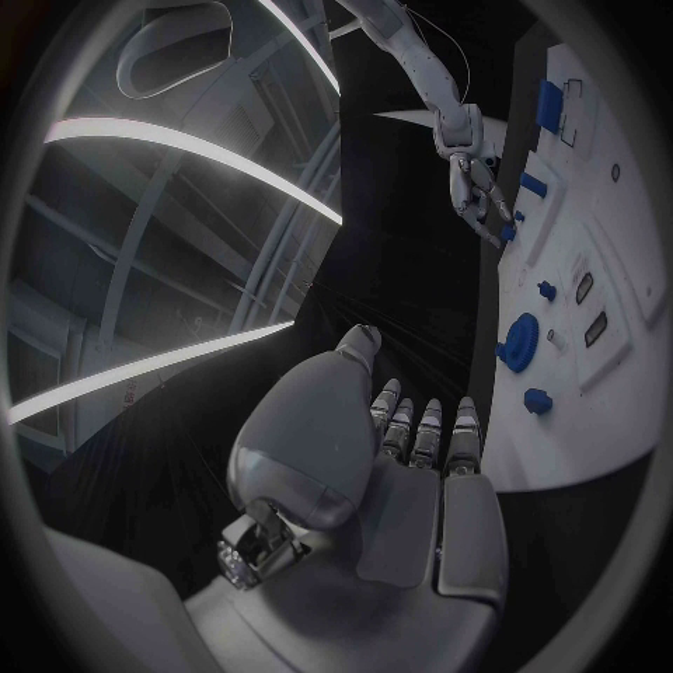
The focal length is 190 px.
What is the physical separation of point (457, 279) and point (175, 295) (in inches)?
106.57

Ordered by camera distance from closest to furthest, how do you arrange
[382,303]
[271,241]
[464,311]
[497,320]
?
[497,320]
[464,311]
[382,303]
[271,241]

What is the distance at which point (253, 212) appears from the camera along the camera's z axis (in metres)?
2.095

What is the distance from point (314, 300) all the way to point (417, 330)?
2.800 feet

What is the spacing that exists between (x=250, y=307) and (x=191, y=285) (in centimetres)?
76.2

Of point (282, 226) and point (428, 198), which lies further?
point (282, 226)

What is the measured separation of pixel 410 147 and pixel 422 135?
5.00 inches

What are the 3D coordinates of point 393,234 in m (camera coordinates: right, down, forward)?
(0.463, -0.697, 1.472)

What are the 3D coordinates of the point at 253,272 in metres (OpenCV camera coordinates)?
(-1.022, -0.621, 2.076)

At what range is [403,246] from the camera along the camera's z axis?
136.6 centimetres

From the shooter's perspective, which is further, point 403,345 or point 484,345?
point 403,345

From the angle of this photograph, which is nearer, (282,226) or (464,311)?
(464,311)

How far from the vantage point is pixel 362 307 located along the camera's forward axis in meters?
1.322

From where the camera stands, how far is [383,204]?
1.342 metres

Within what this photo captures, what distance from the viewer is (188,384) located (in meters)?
0.779

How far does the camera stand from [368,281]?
139.4 cm

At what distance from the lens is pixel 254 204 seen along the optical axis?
206.8 centimetres

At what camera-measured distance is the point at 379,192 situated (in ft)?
4.263

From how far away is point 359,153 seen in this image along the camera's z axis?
1162mm

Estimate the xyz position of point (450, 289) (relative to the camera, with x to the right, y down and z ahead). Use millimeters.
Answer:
(712, -244, 1060)

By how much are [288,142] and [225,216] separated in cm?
123.7

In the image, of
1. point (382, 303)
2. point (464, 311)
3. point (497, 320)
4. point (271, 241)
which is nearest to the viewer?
point (497, 320)

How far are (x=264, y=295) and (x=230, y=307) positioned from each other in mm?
494
